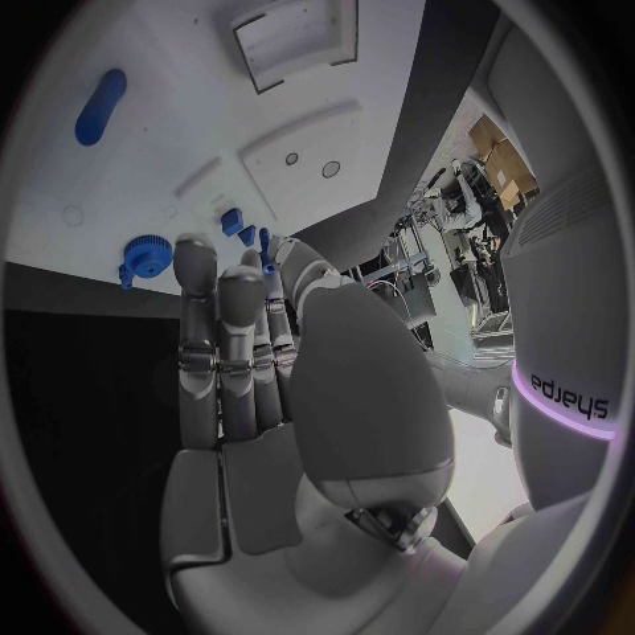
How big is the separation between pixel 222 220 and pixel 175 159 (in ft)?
0.263

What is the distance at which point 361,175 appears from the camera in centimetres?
20.4

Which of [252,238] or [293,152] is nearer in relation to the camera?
[293,152]

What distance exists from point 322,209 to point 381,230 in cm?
25.0

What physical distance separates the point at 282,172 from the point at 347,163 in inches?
2.99

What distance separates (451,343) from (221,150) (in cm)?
402.0

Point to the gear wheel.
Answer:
[143, 255]

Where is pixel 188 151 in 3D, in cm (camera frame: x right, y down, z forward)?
(-9.5, -10.1, 9.4)

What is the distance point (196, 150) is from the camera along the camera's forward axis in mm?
97

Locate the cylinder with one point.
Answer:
(101,107)

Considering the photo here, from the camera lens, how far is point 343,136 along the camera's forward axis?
0.449 feet

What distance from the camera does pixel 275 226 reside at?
247mm

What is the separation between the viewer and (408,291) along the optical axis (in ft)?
4.953

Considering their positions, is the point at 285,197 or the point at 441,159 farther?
the point at 441,159

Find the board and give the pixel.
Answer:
[173,147]

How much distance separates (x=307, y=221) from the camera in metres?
0.267

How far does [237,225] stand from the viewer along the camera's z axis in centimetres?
17.5

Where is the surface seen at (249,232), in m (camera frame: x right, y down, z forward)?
(-0.081, -0.086, 0.210)

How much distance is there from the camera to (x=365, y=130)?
0.138 metres

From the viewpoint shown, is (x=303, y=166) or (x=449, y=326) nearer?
(x=303, y=166)

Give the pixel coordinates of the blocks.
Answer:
(233,224)
